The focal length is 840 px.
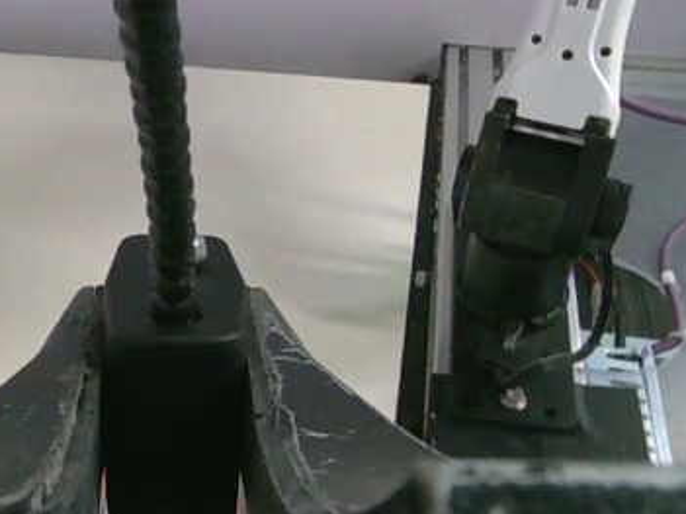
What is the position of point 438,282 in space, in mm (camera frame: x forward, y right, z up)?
(589, 62, -16)

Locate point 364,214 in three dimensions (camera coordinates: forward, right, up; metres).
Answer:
(0.646, 0.014, 0.033)

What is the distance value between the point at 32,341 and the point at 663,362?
0.40m

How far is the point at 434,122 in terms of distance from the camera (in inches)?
29.11

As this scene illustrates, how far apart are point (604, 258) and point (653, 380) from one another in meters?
0.09

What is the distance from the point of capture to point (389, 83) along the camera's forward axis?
2.767ft

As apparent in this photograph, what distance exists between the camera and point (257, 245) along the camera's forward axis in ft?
2.03

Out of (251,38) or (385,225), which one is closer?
(385,225)

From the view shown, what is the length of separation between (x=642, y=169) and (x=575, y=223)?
265mm

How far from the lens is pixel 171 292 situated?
10.5cm

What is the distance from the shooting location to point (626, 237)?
64.0 cm

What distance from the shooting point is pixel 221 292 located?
0.369 feet

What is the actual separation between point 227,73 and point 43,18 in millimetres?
211

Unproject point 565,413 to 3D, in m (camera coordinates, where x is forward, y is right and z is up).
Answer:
(0.514, 0.123, -0.088)

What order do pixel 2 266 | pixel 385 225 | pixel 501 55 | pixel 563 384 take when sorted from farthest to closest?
pixel 501 55 → pixel 385 225 → pixel 2 266 → pixel 563 384

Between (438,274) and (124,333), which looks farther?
(438,274)

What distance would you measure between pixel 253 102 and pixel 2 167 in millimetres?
227

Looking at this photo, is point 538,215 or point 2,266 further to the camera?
point 2,266

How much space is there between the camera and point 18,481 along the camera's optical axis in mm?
68

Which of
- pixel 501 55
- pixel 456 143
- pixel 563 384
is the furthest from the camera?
pixel 501 55

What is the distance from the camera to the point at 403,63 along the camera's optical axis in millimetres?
829

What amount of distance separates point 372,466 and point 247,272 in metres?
0.53

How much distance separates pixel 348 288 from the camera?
23.27 inches
